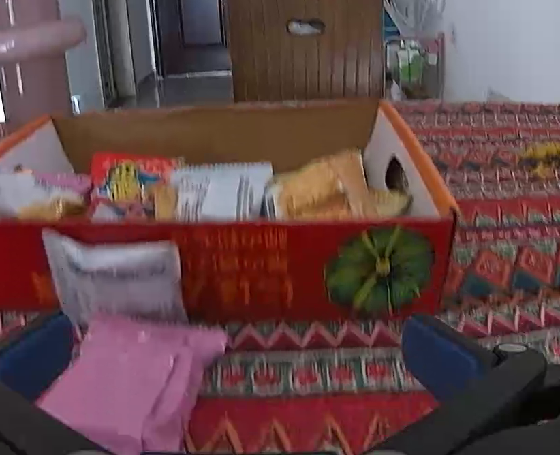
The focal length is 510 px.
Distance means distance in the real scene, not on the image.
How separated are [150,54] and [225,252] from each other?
456.2 cm

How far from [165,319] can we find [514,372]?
204mm

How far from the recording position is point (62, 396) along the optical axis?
0.203 m

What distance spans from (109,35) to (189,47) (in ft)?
3.753

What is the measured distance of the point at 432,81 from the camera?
79.52 inches

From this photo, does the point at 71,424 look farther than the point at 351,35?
No

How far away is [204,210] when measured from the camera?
0.265m

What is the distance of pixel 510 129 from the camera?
0.593 metres

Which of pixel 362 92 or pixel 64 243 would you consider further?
pixel 362 92

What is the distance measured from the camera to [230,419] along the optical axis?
221 millimetres

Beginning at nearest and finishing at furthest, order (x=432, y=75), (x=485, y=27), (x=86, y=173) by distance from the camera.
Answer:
(x=86, y=173) → (x=485, y=27) → (x=432, y=75)

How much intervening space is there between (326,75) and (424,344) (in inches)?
46.10

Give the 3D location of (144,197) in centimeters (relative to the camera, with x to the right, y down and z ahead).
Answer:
(-9.6, -2.1, 34.9)

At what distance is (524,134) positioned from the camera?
57.6 centimetres

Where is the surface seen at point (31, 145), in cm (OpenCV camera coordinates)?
(-22.2, -7.2, 41.1)

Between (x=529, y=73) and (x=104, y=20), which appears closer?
(x=529, y=73)

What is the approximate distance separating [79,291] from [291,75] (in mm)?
1052

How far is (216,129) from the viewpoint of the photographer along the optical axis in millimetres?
457

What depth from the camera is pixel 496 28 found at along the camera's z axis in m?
1.402

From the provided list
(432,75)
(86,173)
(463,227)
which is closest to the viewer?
(463,227)

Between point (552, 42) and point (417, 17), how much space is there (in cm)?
131.3

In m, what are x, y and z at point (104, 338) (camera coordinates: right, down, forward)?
(-0.087, 0.057, 0.241)

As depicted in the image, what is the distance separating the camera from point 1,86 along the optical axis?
521 mm
